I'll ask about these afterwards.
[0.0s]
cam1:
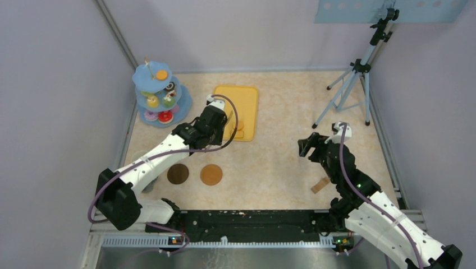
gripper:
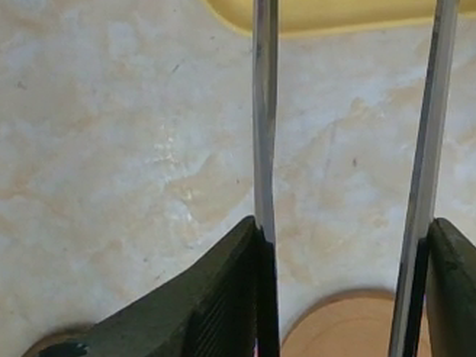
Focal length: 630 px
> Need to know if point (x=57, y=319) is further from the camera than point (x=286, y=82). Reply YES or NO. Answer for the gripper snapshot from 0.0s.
YES
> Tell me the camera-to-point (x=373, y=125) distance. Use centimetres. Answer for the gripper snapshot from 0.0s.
27.1
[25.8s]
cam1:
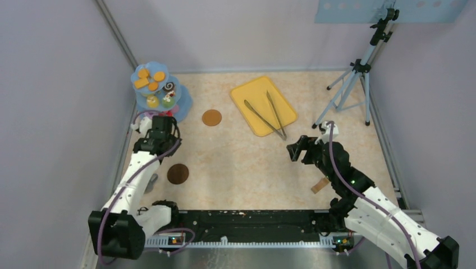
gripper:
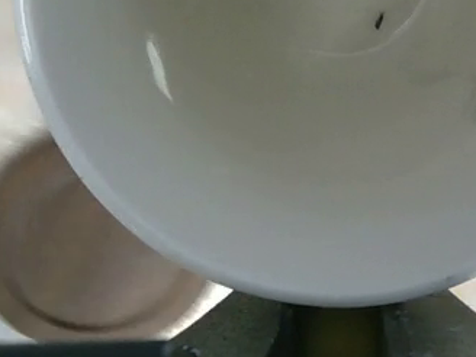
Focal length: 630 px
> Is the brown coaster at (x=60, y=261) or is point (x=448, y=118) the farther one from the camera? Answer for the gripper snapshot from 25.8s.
brown coaster at (x=60, y=261)
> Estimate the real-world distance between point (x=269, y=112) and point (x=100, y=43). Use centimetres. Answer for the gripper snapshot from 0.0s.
8.4
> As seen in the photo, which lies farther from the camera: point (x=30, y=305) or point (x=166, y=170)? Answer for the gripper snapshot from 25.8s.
point (x=30, y=305)
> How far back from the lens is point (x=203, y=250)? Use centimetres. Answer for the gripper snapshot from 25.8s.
8.9
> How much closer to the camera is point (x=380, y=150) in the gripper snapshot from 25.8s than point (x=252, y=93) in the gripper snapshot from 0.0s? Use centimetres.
17.5
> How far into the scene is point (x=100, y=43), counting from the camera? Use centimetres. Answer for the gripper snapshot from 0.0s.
29.8
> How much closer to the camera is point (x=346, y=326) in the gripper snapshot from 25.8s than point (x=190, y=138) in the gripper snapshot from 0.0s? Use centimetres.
19.2
